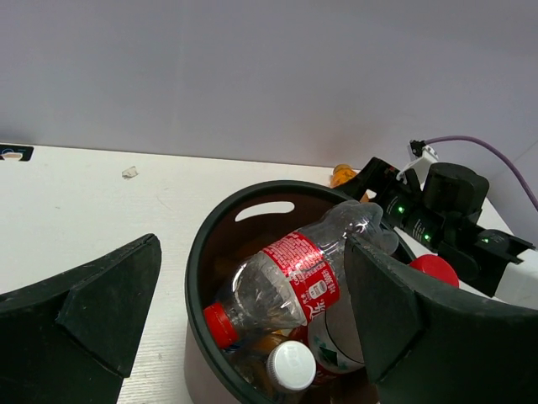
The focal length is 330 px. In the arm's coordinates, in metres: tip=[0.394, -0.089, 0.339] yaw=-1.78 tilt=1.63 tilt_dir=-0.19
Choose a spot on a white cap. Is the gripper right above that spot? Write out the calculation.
White cap: pixel (291, 364)
Going straight down, the gripper lands at: (214, 324)
Gap right in the image ≈ 0.054 m
Gap up in the image ≈ -0.019 m
Image right, in the arm's axes = (cos(yaw), sin(yaw)) = (cos(-1.78), sin(-1.78)) = (-0.208, -0.978)
Image up, in the arm's axes = (-sin(yaw), cos(yaw)) = (0.978, -0.208)
Move = gap right * image right + gap up * image up = 0.054 * (-0.208, -0.978) + (-0.019) * (0.978, -0.208) = (-0.030, -0.049) m
New position = tip + move = (0.394, -0.089) + (-0.030, -0.049) = (0.364, -0.138) m
Distance to move = sqrt((-0.030)^2 + (-0.049)^2) = 0.057 m
Lined up (within 0.02 m)? 0.057 >= 0.02, so no
